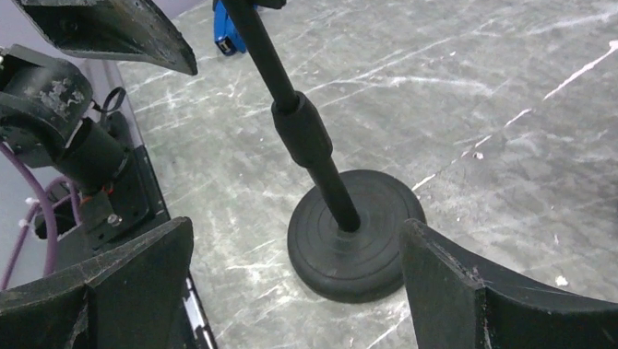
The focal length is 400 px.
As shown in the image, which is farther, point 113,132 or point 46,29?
point 113,132

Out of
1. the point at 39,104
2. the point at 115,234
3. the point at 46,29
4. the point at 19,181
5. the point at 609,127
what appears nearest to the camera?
the point at 46,29

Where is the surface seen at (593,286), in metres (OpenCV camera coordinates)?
(0.177, 0.070, 0.244)

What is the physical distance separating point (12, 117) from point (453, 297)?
384mm

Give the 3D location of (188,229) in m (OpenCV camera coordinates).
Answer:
(-0.045, 0.021, 0.149)

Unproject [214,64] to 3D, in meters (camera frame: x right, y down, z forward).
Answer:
(-0.124, -0.144, 0.525)

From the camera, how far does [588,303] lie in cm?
7.1

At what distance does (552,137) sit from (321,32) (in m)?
0.29

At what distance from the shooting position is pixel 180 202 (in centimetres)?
40.3

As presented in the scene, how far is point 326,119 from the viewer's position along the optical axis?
40.2cm

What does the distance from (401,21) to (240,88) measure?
0.20 metres

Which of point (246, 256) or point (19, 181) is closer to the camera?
point (246, 256)

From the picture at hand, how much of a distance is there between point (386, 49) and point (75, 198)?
37.9 centimetres

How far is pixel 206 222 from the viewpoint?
0.38 metres

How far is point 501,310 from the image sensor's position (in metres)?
0.07

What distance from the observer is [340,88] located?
420mm

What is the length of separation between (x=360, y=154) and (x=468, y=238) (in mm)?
121

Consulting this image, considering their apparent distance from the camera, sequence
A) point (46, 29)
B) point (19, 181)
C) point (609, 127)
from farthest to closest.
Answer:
point (19, 181), point (609, 127), point (46, 29)

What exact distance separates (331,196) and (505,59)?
0.23 metres

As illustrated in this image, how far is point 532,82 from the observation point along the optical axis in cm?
34.6

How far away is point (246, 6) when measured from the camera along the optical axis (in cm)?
16.5

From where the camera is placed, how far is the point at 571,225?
0.27 m

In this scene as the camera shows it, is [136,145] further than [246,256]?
Yes
